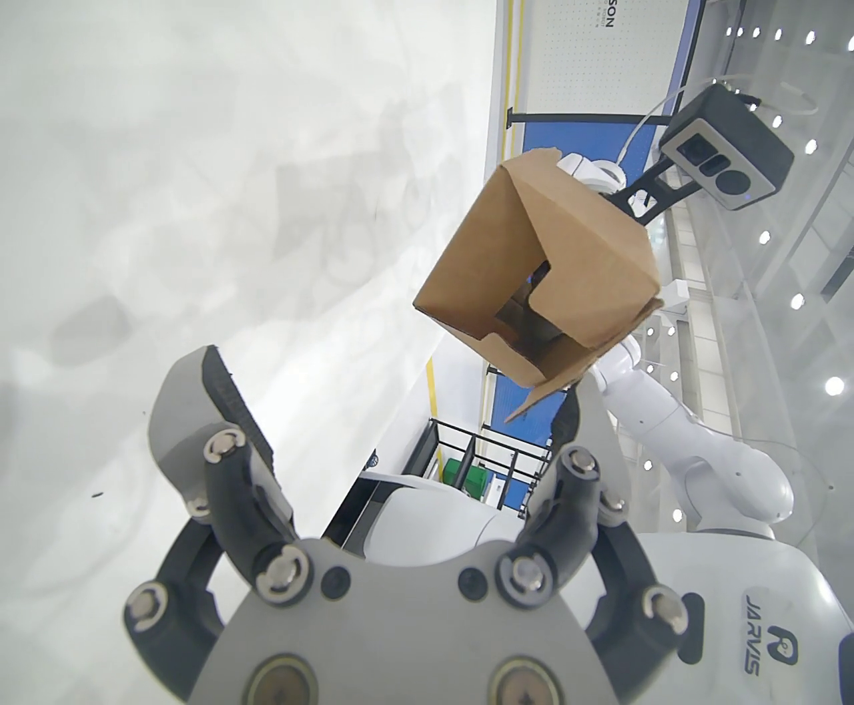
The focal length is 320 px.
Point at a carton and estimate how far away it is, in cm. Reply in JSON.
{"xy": [564, 243], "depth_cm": 12.6}
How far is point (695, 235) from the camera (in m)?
5.246
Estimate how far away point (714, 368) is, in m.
4.263
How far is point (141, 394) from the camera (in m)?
0.153
